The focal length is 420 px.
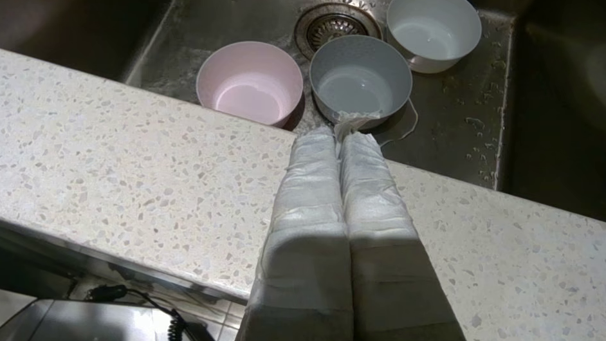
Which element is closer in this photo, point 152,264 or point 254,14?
point 152,264

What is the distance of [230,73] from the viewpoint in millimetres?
512

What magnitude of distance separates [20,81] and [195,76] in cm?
27.1

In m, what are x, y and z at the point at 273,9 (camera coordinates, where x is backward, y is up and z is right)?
(-0.573, 0.225, -0.043)

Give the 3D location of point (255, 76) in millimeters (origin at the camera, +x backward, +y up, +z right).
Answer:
(-516, 118, -61)

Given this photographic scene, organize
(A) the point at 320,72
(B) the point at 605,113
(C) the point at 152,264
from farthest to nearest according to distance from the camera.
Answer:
(A) the point at 320,72 → (B) the point at 605,113 → (C) the point at 152,264

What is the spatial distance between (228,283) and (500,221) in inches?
6.10

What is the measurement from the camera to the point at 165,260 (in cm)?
22.0

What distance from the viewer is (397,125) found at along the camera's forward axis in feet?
1.642

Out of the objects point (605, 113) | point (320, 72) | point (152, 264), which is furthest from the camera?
point (320, 72)

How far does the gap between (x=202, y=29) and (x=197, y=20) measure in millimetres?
17

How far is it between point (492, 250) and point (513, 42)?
1.407 ft

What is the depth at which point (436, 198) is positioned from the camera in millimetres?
240

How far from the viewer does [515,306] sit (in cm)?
21.7

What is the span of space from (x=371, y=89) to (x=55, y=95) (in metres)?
0.362

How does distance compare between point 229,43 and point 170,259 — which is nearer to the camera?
point 170,259

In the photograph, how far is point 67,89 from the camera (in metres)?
0.258

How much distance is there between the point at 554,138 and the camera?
15.70 inches

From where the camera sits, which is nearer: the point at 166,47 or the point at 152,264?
the point at 152,264

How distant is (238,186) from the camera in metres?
0.239

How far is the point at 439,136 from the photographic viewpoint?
495 millimetres

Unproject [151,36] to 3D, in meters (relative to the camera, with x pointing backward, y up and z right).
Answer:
(-0.537, 0.176, -0.200)

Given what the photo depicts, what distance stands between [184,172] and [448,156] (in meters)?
0.341
